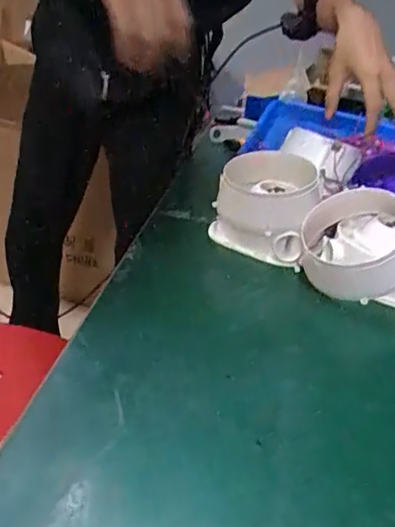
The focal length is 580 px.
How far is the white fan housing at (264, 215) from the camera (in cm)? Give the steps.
Edges: (283, 152), (247, 256)
Real span ≈ 14.0 cm
Span in the image = √((283 − 247)² + (256 − 152)²) = 110 px
Distance from the camera = focal length × real span ÷ span in the image = 580 × 14.0 ÷ 110 = 73.8 cm
